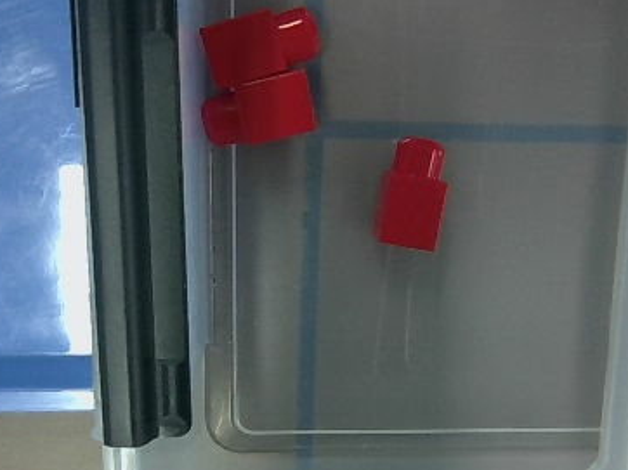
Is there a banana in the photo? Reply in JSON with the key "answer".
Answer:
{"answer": "no"}
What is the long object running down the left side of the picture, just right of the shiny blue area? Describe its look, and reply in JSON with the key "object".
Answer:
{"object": "a long black bar"}
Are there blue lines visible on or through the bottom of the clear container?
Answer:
Yes, blue lines can be seen there.
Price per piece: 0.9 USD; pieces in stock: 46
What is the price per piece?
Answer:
The price per piece is 0.9 USD.
Straight-line distance, the point at (242, 162) to the small red block near (413, 195)?
Answer:
0.099 m.
